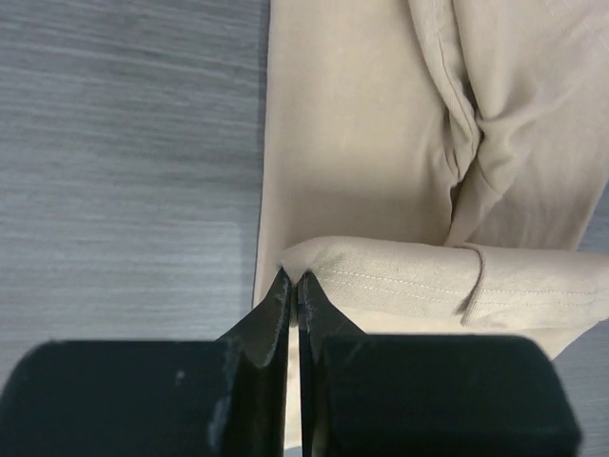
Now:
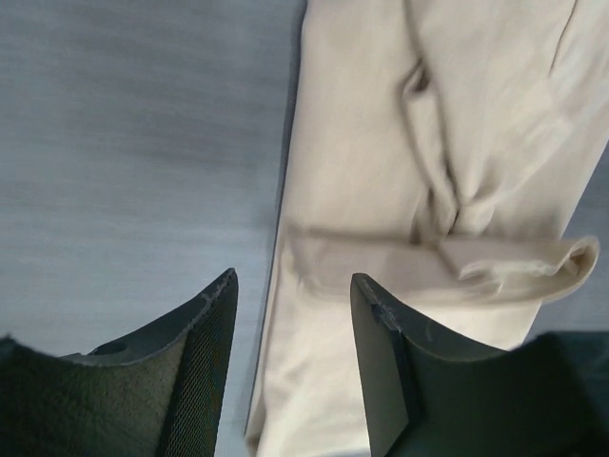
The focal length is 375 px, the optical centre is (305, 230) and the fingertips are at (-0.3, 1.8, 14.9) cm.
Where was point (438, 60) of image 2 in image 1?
out of view
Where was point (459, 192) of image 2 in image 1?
[480, 111]
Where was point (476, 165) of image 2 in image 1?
[500, 79]
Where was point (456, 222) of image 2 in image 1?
[480, 147]
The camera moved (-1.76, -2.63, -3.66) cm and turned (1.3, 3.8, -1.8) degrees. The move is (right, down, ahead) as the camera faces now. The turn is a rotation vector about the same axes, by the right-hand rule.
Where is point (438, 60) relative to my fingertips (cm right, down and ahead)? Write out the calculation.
In image 1: out of view, so can't triangulate
Depth ≈ 17.8 cm
Right of the camera ≈ 6.4 cm
Down from the camera ≈ -8.2 cm
From the fingertips = (right, down, depth) - fingertips = (6.4, -8.2, 17.8) - (-0.3, 1.8, 14.9) = (6.7, -10.0, 2.9) cm
Between the fingers? no
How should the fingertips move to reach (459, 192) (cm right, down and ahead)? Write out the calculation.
In image 1: (480, 111)
Lens distortion: small
Without the rotation = (480, 111) rotated by (-1.3, -3.8, 1.8) degrees = (453, 128)
Shift in y = 128 - 192 = -64 px
Pixels from centre = 128 - 230 = -102 px
Depth = (focal length · move down - pixels from centre · move ahead) / shift = (375 · (-2.63) - (-102) · (-3.66)) / (-64) = (-986.25 - 373.32) / (-64) = -1359.57 / (-64) = 21.2 cm
Right of the camera = (x - centre x) · depth / focal length = (459 - 305) · 21.2 / 375 = 8.7 cm
Down from the camera = (y - centre y) · depth / focal length = (192 - 230) · 21.2 / 375 = -2.1 cm
From the fingertips = (right, down, depth) - fingertips = (8.7, -2.1, 21.2) - (-0.3, 1.8, 14.9) = (9.0, -3.9, 6.3) cm
Between the fingers? no
